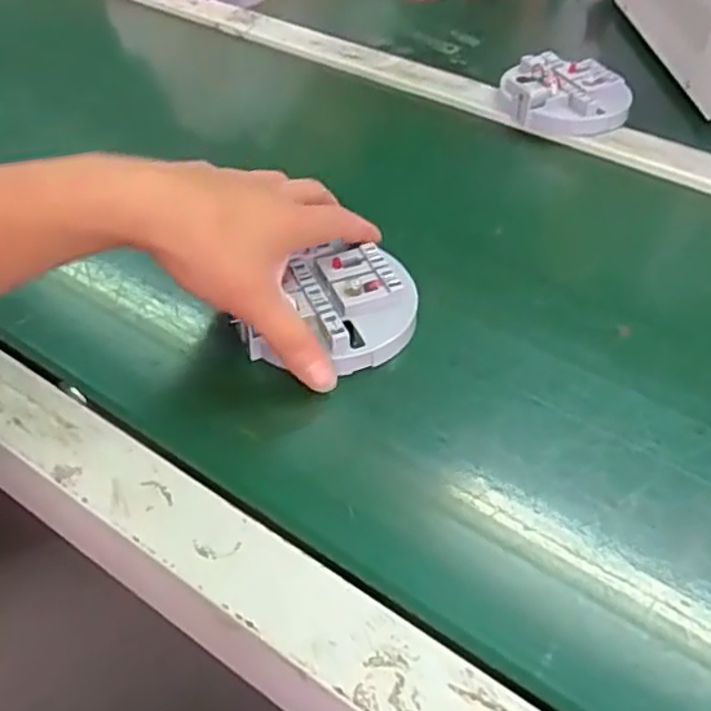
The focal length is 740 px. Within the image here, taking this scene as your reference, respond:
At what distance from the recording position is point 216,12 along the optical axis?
746 mm

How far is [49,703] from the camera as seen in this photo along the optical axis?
99.6cm

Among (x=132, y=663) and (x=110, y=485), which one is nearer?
(x=110, y=485)

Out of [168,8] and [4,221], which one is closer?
[4,221]

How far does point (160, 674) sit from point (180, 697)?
43mm

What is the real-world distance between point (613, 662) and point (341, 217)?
25.9 centimetres

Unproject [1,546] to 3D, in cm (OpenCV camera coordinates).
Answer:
(-55.3, 29.8, 115.9)

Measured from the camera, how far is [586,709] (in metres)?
0.28

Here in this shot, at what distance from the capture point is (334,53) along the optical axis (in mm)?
679

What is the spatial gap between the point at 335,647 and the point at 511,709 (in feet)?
0.23

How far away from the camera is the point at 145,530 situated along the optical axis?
322 mm

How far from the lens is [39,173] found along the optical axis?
1.069 feet

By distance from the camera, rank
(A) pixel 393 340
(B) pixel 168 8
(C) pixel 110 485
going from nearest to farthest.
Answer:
(C) pixel 110 485
(A) pixel 393 340
(B) pixel 168 8

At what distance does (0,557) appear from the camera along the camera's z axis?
115.6 cm

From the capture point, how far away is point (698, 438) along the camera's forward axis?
0.37 m

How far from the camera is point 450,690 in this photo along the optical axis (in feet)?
0.91

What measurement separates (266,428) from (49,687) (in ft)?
2.76

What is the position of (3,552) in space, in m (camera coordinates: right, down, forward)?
(-0.551, 0.308, 1.158)

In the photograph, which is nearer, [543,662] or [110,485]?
[543,662]

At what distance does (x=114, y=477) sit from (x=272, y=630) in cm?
10.7

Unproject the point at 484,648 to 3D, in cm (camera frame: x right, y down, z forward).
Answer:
(5.1, 11.6, 29.4)

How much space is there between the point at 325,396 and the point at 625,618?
17.4 centimetres

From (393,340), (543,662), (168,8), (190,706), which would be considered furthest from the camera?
(190,706)
